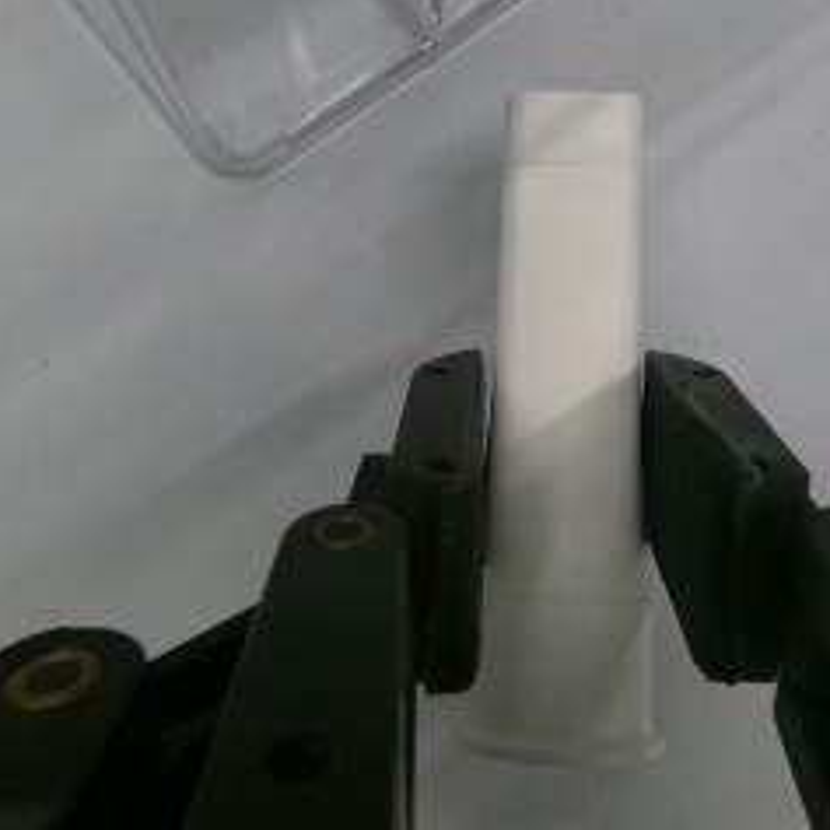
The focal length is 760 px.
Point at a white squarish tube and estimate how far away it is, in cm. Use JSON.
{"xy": [569, 341], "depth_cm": 9.9}
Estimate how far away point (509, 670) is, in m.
0.09
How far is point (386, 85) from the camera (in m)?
0.12
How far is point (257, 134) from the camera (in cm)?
11.9
